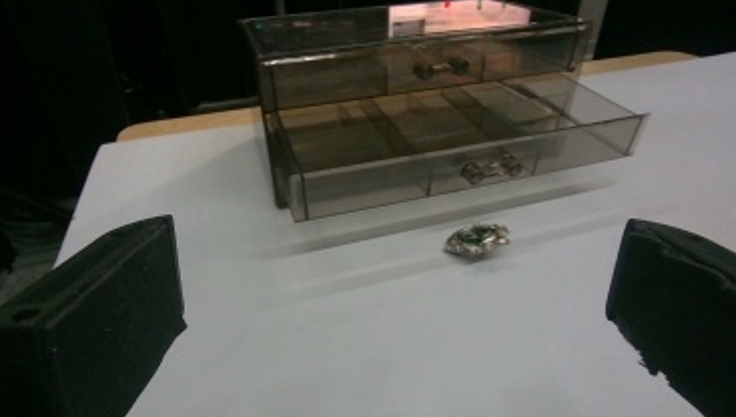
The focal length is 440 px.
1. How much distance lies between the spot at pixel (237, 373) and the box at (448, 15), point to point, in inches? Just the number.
13.7
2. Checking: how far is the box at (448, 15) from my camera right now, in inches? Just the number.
15.7
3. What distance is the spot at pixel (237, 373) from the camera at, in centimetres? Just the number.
19.9
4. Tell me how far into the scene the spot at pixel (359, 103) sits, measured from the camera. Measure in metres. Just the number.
0.304
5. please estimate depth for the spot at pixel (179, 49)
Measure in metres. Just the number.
1.588
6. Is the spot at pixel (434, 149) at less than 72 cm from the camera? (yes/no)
yes
